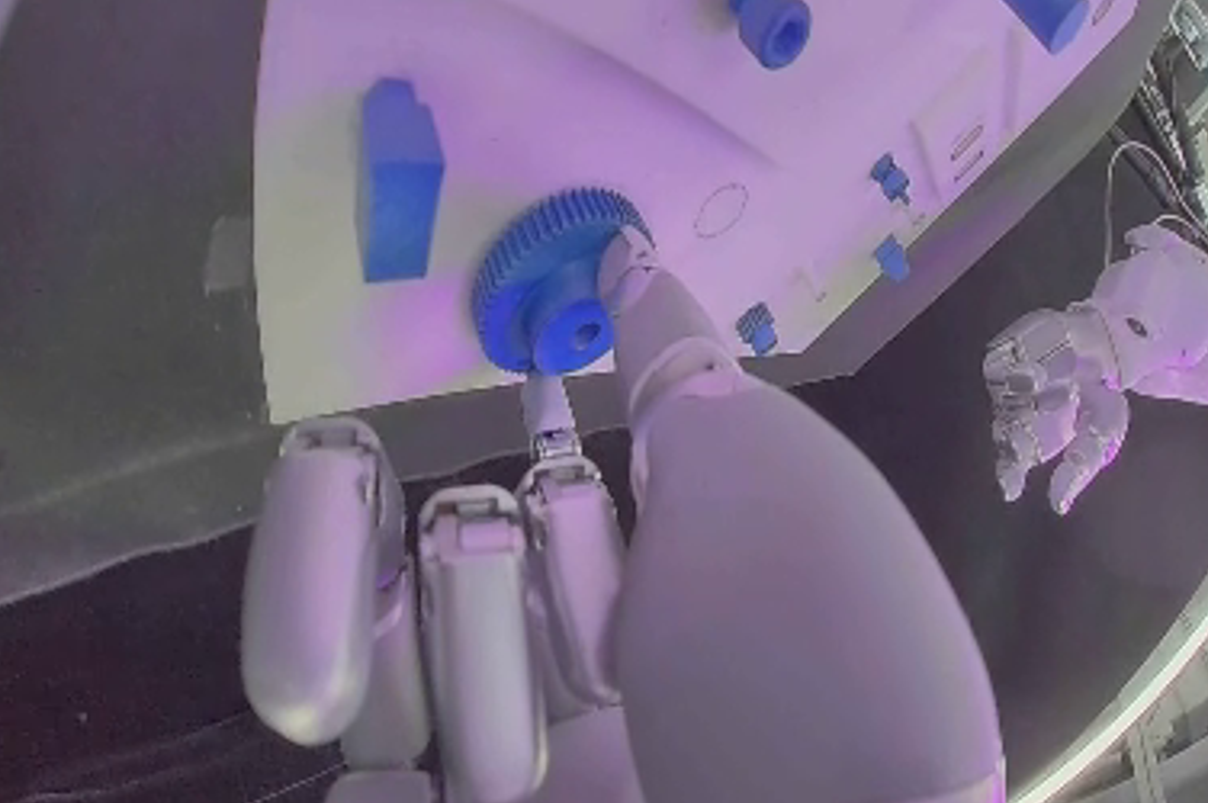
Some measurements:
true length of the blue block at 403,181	1.2 inches
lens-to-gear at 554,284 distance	4.5 inches
